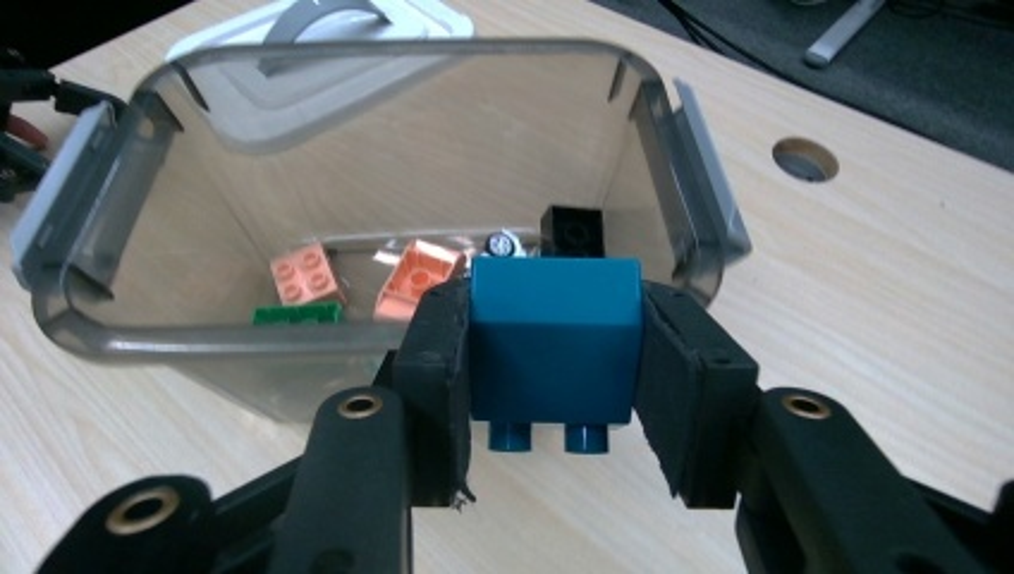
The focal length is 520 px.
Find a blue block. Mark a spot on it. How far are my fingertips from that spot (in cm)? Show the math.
Where the fingertips would meet: pixel (547, 317), depth ≈ 11.2 cm
Blue block: pixel (553, 328), depth ≈ 9.5 cm
Ahead = object depth − fingertip depth = 9.5 − 11.2 = -1.7 cm
Right of the fingertips ≈ 0.0 cm
Down from the fingertips ≈ 0.1 cm
Distance = √(ahead² + right² + down²) = √((-1.7)² + 0.0² + 0.1²) = 1.7 cm
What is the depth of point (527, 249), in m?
0.347
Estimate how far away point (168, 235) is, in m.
0.235
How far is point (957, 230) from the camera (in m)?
0.362
